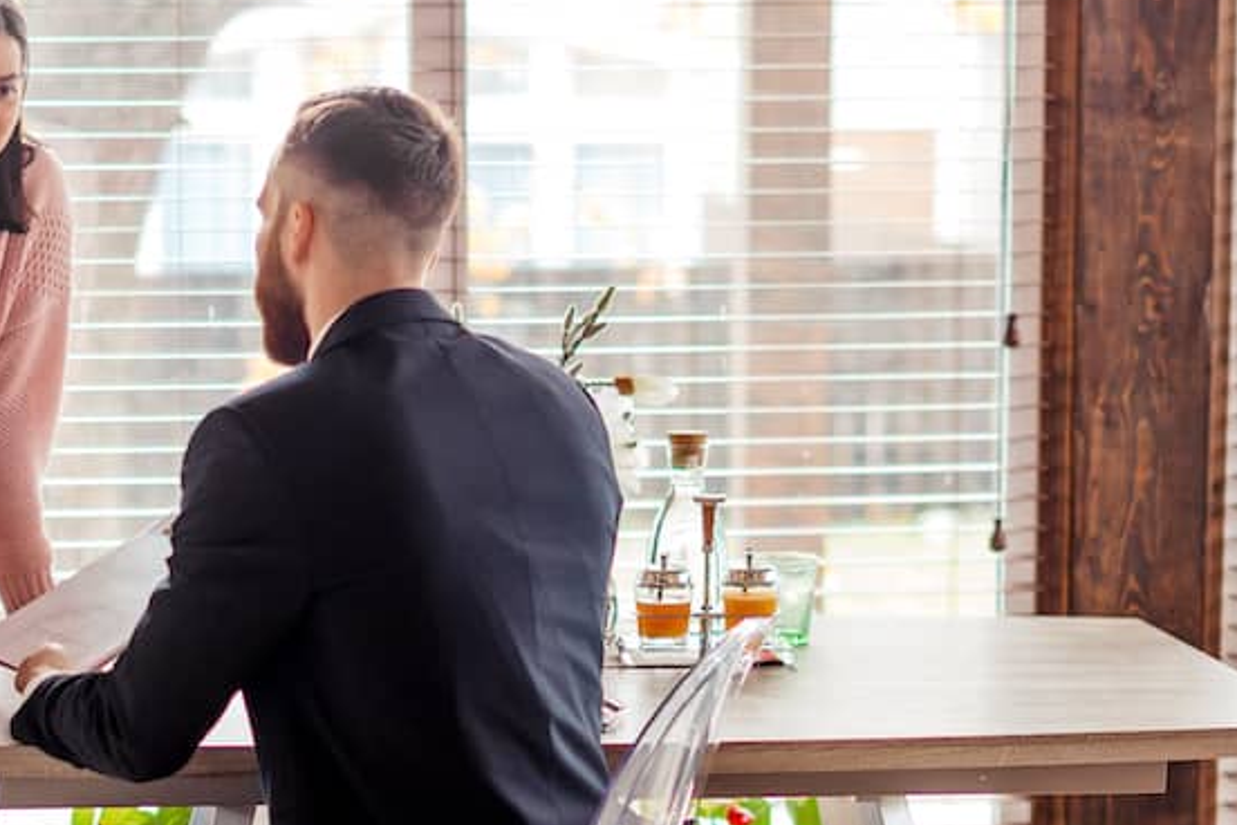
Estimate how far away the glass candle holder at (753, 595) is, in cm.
235.7
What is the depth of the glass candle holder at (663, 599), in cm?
233.8
